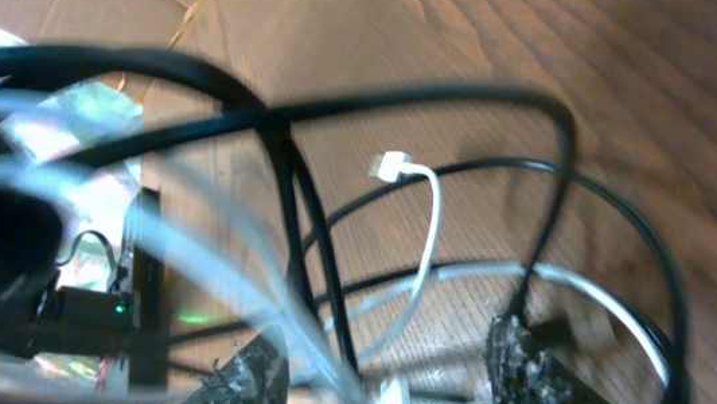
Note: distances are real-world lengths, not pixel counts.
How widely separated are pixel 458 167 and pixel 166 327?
0.349 meters

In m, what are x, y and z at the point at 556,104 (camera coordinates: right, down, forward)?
(0.094, -0.046, 0.203)

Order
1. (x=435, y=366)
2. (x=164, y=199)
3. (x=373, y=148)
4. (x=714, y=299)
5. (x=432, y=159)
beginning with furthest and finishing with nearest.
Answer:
(x=164, y=199) → (x=373, y=148) → (x=432, y=159) → (x=435, y=366) → (x=714, y=299)

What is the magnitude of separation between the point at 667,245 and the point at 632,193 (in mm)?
24

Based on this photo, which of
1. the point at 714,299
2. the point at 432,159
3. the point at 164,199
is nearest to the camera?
the point at 714,299

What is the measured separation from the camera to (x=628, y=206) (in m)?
0.164

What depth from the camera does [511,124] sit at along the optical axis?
0.715 ft

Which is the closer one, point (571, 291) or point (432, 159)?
point (571, 291)

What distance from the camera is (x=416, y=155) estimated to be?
261mm

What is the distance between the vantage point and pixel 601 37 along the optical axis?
0.646 ft

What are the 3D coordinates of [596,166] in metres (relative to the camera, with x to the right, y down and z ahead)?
(0.100, -0.015, 0.179)

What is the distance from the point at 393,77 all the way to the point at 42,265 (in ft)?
0.865

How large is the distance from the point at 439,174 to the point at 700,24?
0.130 m

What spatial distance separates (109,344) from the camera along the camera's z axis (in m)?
0.420

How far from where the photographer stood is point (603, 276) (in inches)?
6.40

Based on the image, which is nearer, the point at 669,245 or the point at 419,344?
the point at 669,245

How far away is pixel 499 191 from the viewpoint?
0.688 ft

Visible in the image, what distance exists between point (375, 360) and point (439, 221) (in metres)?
0.081

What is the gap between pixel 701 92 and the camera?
0.521 feet

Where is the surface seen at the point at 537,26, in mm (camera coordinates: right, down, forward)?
(95, -93, 227)

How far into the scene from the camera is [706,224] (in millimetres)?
144

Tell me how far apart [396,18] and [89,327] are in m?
0.396

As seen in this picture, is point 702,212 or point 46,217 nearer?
point 46,217
